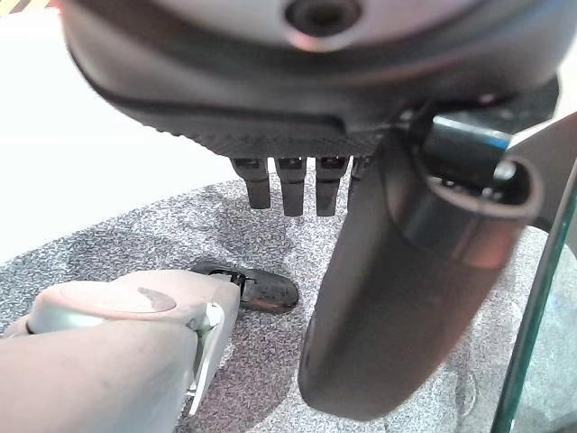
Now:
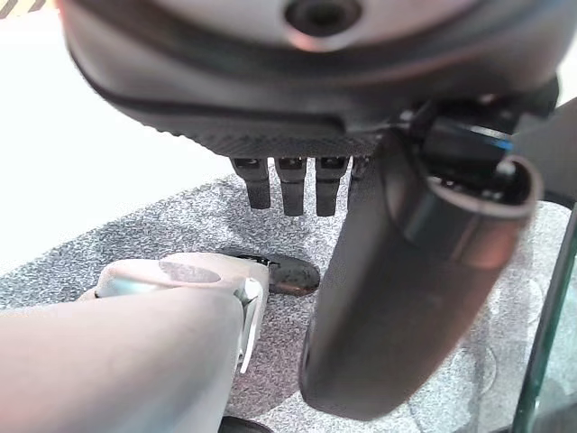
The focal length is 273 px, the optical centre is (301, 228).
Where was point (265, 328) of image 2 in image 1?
[238, 348]
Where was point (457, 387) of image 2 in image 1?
[437, 412]
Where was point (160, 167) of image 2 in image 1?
[135, 175]
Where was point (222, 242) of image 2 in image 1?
[197, 255]
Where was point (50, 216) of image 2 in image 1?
[15, 222]
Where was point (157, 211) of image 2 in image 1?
[129, 221]
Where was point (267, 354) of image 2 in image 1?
[239, 375]
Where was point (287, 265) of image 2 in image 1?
[264, 281]
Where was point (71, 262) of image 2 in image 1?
[35, 271]
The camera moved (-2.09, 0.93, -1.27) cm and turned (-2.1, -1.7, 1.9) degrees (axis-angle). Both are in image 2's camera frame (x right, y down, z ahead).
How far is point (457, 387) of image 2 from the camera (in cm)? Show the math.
Match in image 1: (437, 412)
Lens distortion: small
Corrected for the turn = (437, 412) rotated by (2.1, 1.7, -1.9) degrees = (450, 396)
Parallax in y = 396 − 387 = 9 px, too small to triangulate
Depth ≈ 53.8 cm
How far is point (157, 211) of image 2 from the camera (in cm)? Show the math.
Match in image 1: (129, 221)
Lens distortion: small
Corrected for the turn = (129, 221) rotated by (2.1, 1.7, -1.9) degrees = (140, 217)
Parallax in x = 140 − 157 = -17 px
Pixels from centre = 140 − 301 = -161 px
Depth = (focal length × move right − pixels from centre × move ahead) / parallax = (273 × (-2.09) − (-161) × (-1.27)) / (-17) = (-570.57 − 204.47) / (-17) = -775.04 / (-17) = 45.6 cm
